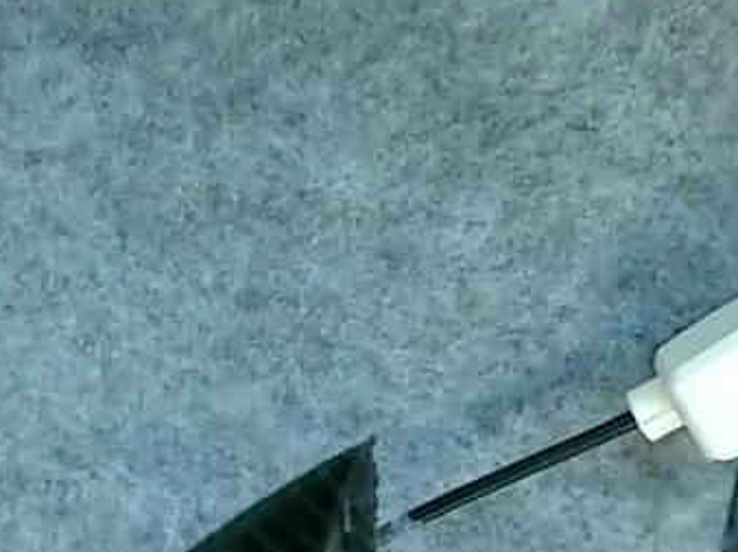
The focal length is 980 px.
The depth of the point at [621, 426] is 190 mm.
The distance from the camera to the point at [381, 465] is 209 mm.
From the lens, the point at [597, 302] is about 201 mm away.
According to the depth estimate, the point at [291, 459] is 213 mm from the camera.
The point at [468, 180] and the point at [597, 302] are 37 mm apart.
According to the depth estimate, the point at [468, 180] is 209 mm from the camera.
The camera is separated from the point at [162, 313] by 221 mm.
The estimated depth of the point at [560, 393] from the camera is 202 mm.
